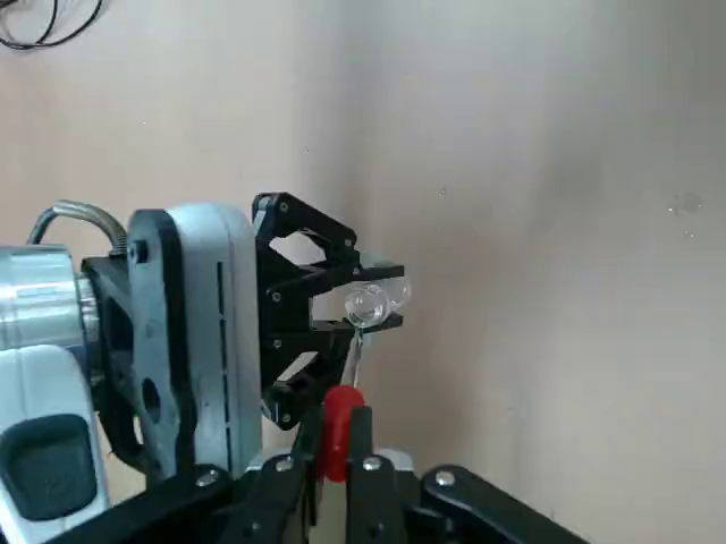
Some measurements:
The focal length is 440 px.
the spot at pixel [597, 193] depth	0.350m
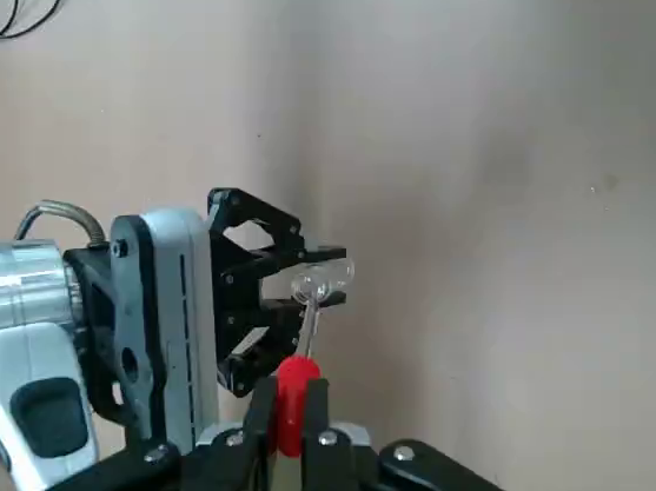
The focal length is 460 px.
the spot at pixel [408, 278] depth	0.468m
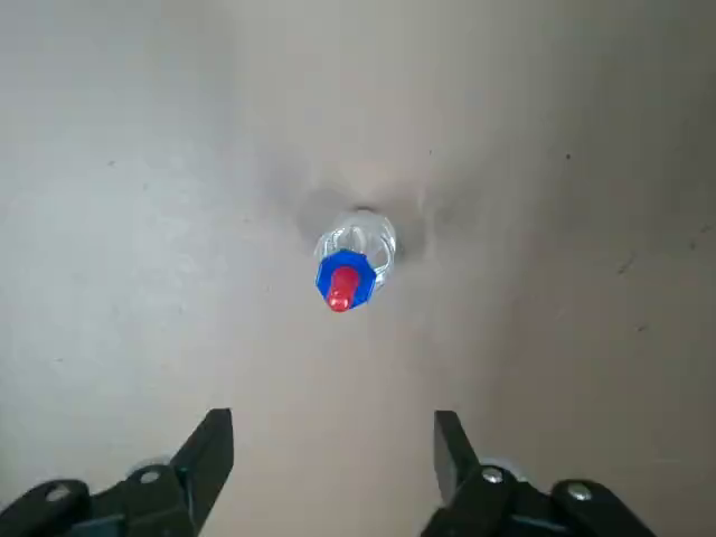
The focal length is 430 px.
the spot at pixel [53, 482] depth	0.099m
